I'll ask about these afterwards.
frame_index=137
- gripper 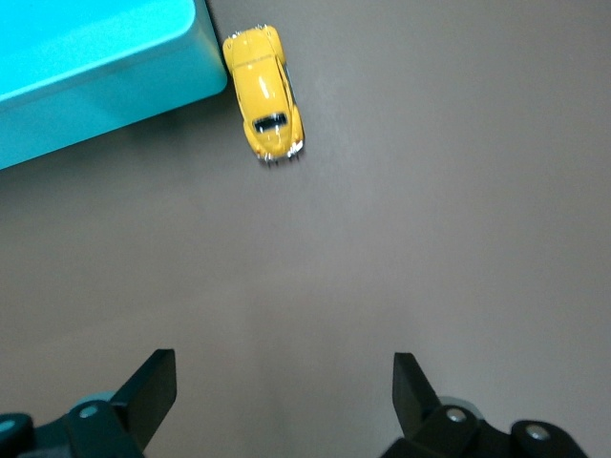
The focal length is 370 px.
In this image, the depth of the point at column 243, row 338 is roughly 313 mm.
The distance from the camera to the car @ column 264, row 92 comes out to 284 mm.
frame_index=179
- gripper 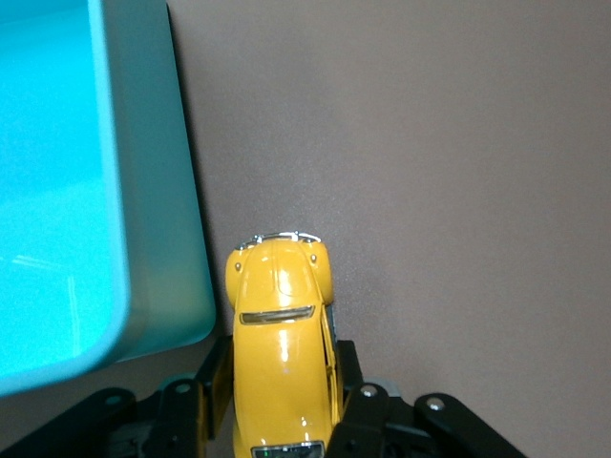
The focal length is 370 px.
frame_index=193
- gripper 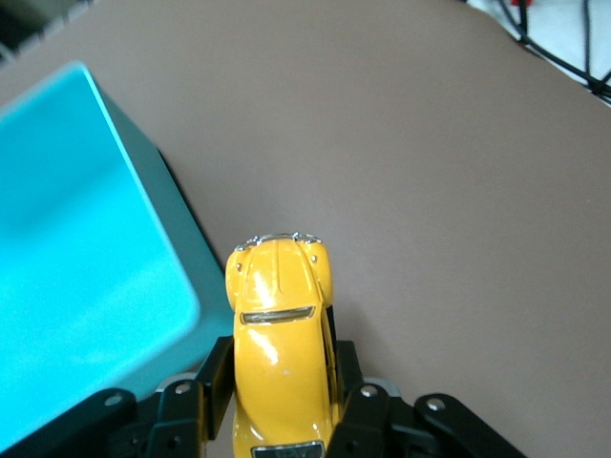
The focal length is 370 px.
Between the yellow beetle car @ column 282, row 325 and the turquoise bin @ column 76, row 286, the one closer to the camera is the yellow beetle car.
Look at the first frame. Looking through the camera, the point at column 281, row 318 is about 311 mm away.
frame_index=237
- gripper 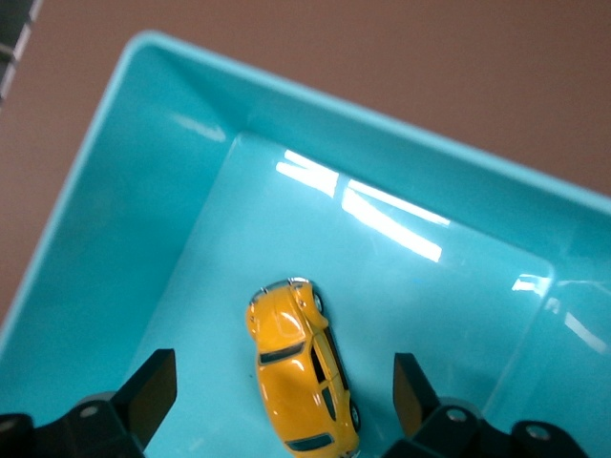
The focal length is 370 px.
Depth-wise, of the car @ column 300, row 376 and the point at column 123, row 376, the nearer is the car @ column 300, row 376.
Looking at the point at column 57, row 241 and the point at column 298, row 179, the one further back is the point at column 298, row 179.
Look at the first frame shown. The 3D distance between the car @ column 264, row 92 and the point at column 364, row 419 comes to 275 mm.
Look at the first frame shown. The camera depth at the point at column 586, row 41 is 299 mm.
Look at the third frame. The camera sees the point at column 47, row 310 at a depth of 351 mm.
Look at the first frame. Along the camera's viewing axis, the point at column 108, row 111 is 285 mm out.
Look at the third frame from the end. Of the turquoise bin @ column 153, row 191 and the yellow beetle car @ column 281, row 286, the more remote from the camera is the yellow beetle car.
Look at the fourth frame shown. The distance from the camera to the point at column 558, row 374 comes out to 175 mm.
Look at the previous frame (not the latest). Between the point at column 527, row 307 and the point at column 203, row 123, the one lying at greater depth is the point at column 203, row 123.
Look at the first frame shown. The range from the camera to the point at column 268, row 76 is 285 mm.
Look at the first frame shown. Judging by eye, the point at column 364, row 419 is 304 mm from the camera.
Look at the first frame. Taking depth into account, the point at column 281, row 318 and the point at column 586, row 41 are 337 mm apart.
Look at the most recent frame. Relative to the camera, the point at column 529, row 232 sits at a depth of 173 mm.
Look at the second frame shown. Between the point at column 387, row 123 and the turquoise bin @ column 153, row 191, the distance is 138 mm.
